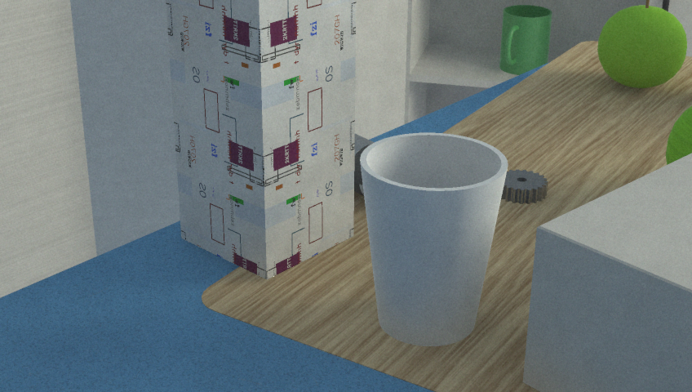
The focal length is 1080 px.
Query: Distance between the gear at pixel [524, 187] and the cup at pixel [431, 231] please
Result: Somewhere around 194 millimeters.
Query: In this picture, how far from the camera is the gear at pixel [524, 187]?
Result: The depth is 663 millimeters.
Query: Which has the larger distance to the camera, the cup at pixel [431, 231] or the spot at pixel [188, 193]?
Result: The spot at pixel [188, 193], by depth.
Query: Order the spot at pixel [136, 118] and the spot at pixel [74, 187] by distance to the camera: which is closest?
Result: Going with the spot at pixel [74, 187].
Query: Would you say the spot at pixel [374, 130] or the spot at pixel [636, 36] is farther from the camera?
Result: The spot at pixel [374, 130] lies farther out.
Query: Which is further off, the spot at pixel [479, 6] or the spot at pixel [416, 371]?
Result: The spot at pixel [479, 6] is the more distant one.
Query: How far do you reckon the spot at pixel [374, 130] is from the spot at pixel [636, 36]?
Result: It comes to 1207 millimeters.
